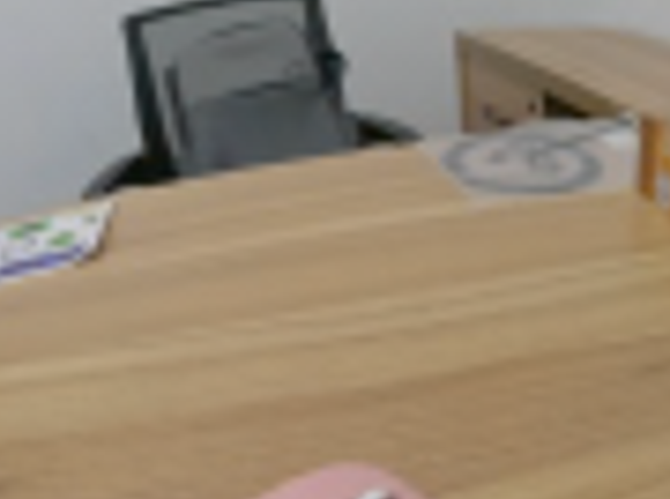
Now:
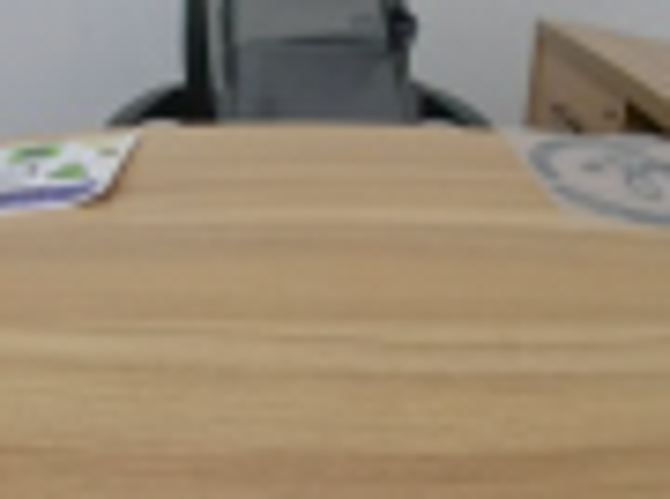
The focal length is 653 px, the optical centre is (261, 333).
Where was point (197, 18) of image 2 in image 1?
[145, 89]
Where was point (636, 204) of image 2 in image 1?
[537, 180]
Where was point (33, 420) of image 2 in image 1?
[71, 416]
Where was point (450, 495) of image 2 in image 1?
[383, 410]
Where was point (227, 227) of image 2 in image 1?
[196, 260]
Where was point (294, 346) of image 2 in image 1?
[258, 334]
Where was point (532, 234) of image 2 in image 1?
[442, 221]
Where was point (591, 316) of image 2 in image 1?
[492, 273]
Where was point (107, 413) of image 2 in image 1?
[126, 401]
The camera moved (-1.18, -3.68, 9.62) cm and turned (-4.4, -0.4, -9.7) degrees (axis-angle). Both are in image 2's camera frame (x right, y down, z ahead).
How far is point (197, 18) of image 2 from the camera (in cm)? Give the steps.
Same point in image 1: (145, 89)
Lens distortion: too large to triangulate
Estimated depth ≈ 112.6 cm
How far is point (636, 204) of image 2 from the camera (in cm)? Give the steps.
Same point in image 1: (537, 180)
Lens distortion: too large to triangulate
Estimated depth ≈ 43.2 cm
